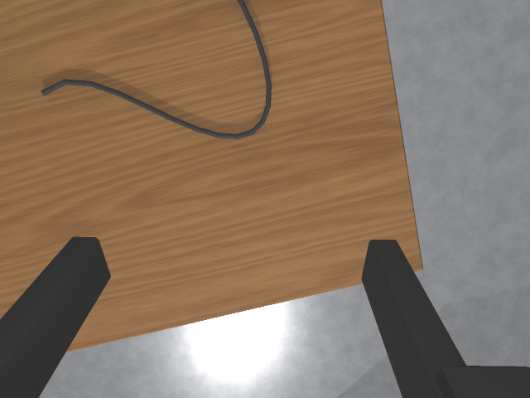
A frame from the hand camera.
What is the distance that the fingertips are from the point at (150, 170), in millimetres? 210mm
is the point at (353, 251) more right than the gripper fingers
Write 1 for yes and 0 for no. 1
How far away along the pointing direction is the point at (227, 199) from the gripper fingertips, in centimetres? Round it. 17cm
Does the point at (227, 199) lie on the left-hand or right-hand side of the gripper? left
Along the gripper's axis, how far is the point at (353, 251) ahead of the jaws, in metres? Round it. 0.16m
